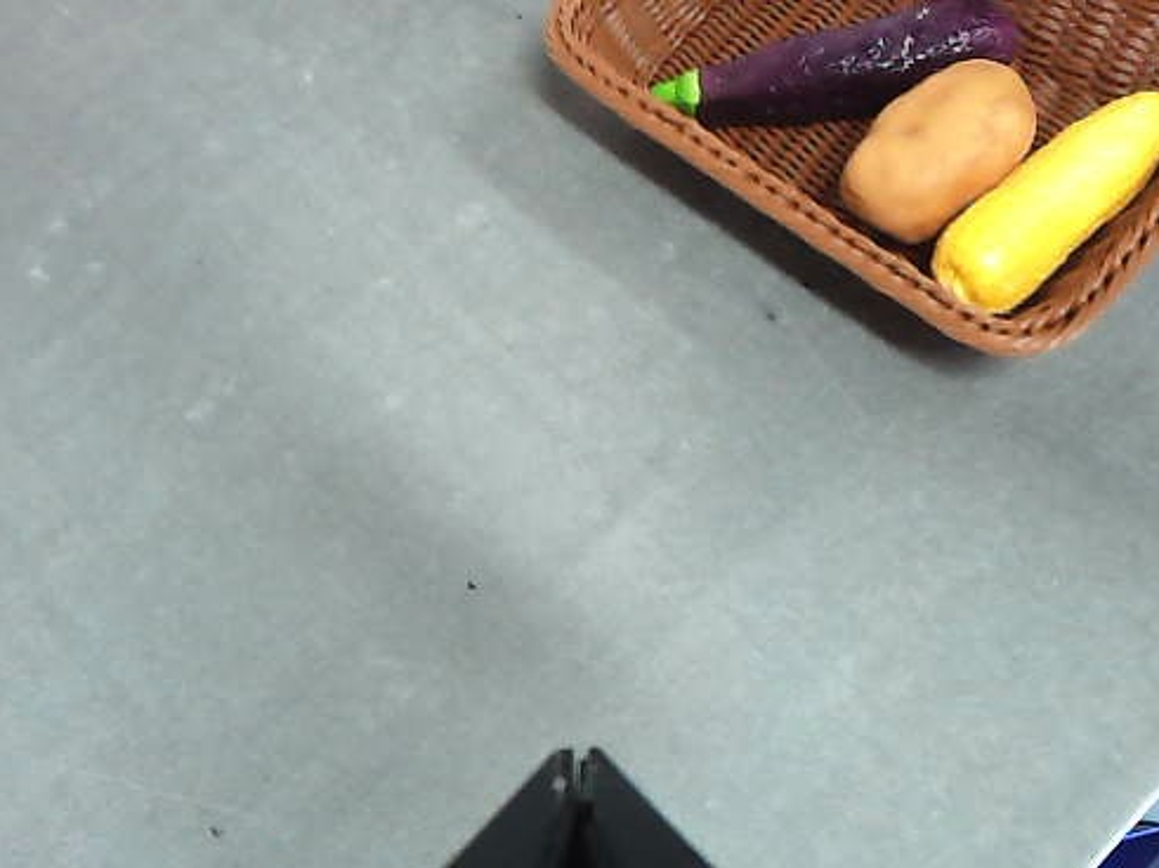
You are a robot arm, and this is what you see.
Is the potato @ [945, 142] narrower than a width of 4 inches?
yes

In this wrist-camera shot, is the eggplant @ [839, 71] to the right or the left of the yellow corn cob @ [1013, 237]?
left

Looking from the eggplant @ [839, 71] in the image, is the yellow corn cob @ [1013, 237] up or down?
down

